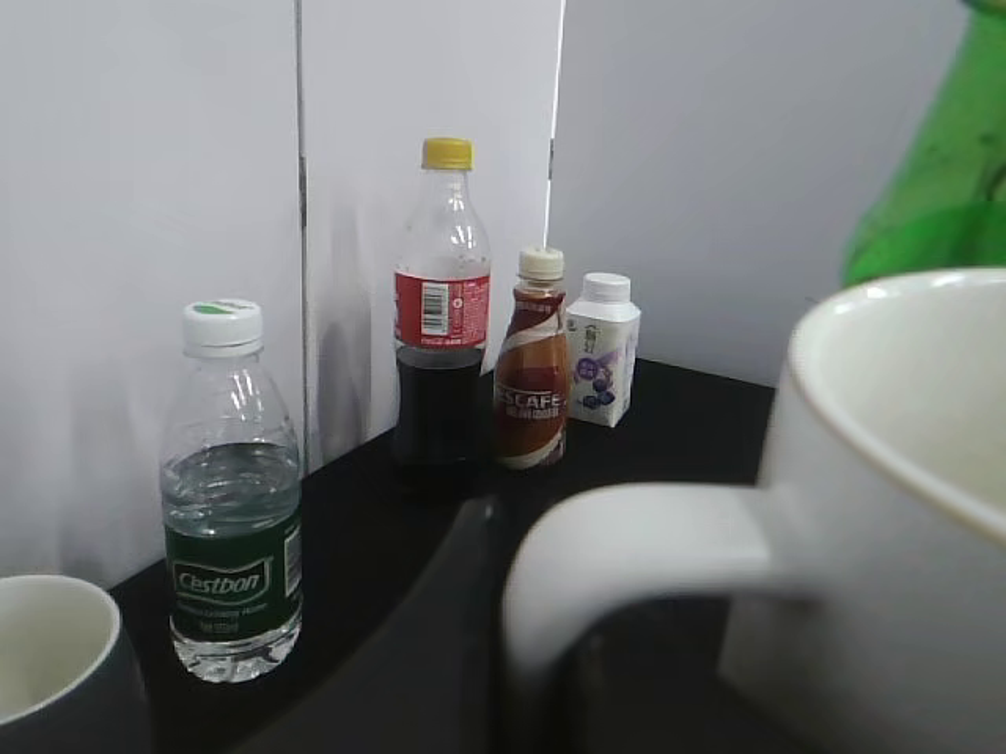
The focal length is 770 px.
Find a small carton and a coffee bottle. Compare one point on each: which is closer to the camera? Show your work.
Small carton: at (601, 351), depth ≈ 66.0 cm
Coffee bottle: at (533, 369), depth ≈ 56.2 cm
Depths: 56.2 < 66.0
Answer: coffee bottle
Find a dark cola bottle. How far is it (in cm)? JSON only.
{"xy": [442, 314], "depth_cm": 48.6}
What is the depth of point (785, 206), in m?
0.772
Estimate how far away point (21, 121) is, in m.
0.336
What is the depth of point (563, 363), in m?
0.575
